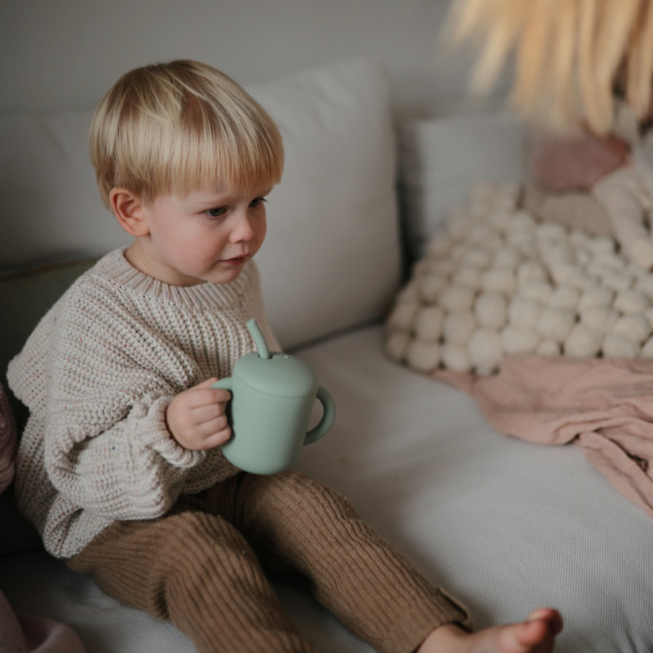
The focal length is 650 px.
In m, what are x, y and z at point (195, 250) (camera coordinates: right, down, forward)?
(-0.16, -0.09, 0.77)

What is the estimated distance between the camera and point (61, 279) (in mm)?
961

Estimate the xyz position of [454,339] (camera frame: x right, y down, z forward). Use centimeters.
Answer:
(25, 2, 125)

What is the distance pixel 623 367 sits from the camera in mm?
1058

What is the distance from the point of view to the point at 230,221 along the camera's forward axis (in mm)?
771

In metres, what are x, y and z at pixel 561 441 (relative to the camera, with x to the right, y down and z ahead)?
(0.38, 0.18, 1.04)

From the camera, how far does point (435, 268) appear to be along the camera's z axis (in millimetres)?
1350

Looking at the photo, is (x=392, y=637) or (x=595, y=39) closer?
(x=595, y=39)

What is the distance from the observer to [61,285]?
3.13 feet

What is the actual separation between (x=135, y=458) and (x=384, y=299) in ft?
2.63

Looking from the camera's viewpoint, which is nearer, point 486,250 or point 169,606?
point 169,606

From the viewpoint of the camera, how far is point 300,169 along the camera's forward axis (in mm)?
1205

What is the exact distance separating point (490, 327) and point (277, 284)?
415 millimetres

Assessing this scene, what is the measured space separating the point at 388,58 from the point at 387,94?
13.5 inches

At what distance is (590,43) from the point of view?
34 cm

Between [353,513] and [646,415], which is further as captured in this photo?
[646,415]

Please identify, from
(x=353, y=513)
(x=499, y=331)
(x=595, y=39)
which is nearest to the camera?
(x=595, y=39)

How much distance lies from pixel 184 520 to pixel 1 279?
0.48 m

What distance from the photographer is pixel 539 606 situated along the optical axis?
0.78m

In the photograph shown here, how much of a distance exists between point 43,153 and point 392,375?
0.73 m

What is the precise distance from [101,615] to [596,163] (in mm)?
1218

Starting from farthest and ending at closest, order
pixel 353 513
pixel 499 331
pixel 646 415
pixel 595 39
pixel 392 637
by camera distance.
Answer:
1. pixel 499 331
2. pixel 646 415
3. pixel 353 513
4. pixel 392 637
5. pixel 595 39

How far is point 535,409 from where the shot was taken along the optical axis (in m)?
1.11
